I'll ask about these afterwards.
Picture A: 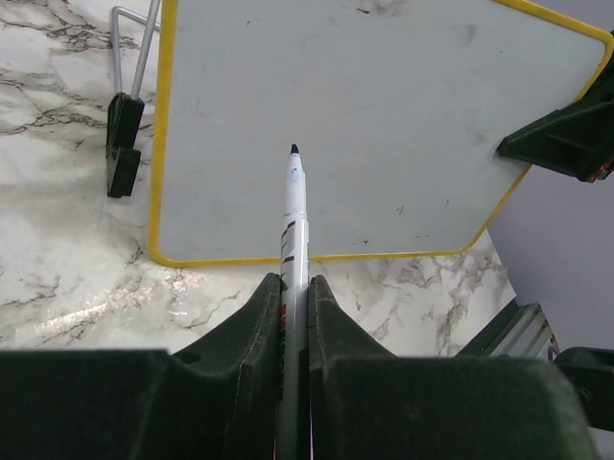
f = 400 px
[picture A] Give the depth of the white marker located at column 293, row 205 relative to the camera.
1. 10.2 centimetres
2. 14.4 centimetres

2

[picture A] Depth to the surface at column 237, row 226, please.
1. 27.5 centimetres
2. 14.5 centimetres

1

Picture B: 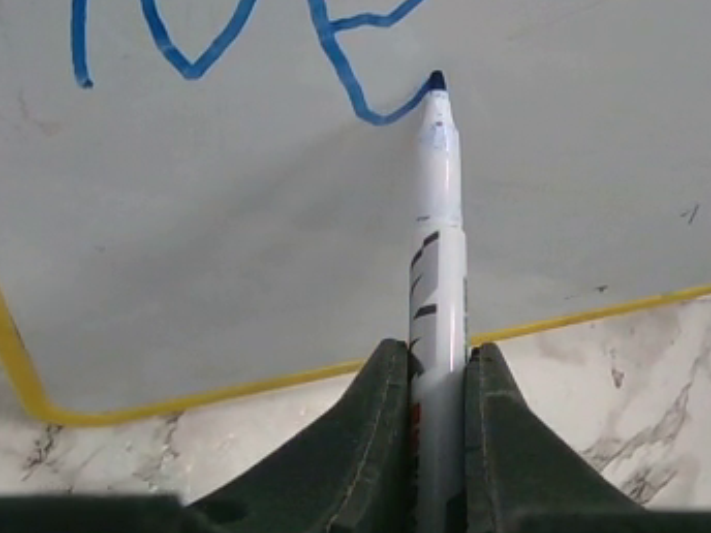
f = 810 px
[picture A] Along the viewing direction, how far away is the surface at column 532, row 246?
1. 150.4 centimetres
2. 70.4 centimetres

2

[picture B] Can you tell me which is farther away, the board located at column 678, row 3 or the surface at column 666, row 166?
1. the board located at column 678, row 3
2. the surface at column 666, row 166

2

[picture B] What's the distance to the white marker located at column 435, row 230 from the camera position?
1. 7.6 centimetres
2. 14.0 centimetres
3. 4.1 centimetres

2

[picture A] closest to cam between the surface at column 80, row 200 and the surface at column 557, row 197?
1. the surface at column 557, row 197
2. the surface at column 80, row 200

2

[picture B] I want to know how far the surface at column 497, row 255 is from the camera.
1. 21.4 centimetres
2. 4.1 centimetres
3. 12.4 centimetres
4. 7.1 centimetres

1

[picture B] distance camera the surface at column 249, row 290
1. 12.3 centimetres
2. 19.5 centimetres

2

